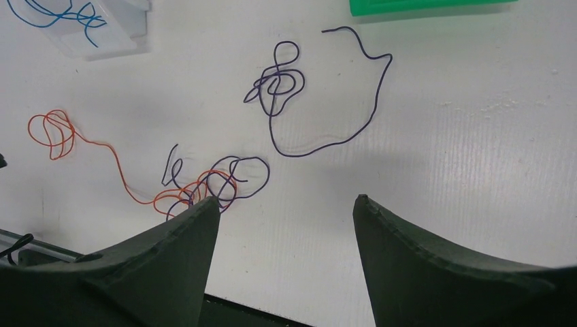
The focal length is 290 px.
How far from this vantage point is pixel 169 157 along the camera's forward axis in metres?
0.359

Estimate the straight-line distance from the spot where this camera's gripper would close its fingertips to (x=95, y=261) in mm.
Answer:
92

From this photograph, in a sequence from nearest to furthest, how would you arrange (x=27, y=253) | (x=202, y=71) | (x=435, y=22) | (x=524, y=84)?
1. (x=524, y=84)
2. (x=435, y=22)
3. (x=202, y=71)
4. (x=27, y=253)

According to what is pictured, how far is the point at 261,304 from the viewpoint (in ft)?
1.085

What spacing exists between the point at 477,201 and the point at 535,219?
0.138ft

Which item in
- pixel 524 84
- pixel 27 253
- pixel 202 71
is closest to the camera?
pixel 524 84

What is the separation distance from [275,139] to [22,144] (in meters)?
0.462

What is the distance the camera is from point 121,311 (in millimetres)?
63

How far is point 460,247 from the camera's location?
85 mm

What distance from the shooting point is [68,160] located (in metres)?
0.441

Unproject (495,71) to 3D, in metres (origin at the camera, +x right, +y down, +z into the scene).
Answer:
(0.167, -0.076, 0.236)

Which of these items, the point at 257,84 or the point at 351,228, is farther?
the point at 257,84

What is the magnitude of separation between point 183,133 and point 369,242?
0.963 ft

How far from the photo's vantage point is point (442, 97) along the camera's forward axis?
251 millimetres

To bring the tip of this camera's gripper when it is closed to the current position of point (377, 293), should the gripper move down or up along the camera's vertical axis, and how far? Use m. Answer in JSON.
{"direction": "down", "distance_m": 0.031}

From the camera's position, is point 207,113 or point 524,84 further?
point 207,113

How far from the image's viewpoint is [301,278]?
0.310 m

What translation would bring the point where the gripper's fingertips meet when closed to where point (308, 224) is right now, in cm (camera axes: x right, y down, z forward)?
(2.1, 4.2, 15.4)

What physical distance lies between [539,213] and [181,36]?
398mm

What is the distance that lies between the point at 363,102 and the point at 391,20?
0.250 feet

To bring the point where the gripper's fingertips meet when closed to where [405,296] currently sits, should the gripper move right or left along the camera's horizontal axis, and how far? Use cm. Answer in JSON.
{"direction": "right", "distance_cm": 3.5}

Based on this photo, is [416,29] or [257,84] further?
[257,84]

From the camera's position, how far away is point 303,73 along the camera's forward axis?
0.295m

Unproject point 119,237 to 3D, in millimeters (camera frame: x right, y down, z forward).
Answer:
(-239, 100, 410)

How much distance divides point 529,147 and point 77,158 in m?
0.544

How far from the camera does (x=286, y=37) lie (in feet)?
0.983

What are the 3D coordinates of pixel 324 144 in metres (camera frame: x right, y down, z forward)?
(0.035, -0.022, 0.292)
